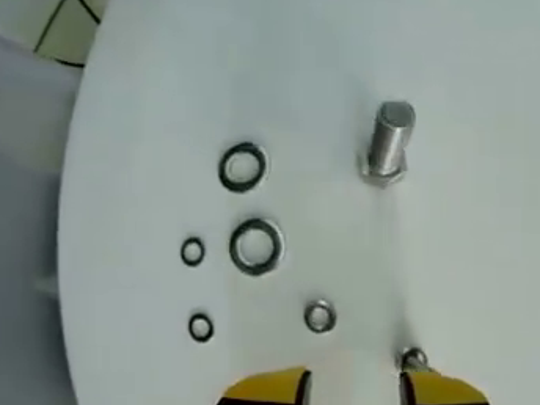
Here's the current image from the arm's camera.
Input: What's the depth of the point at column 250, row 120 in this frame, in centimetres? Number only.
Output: 23.4
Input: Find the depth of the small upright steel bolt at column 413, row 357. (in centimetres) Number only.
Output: 16.6
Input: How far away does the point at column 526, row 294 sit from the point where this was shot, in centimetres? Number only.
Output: 16.1
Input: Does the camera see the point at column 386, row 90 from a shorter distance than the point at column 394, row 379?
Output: No
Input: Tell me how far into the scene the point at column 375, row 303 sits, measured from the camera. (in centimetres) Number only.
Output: 18.2
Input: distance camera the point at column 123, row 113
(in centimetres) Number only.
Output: 26.3
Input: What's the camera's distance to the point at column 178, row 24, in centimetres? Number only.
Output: 28.5
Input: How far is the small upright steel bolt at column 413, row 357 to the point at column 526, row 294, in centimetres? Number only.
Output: 8.8
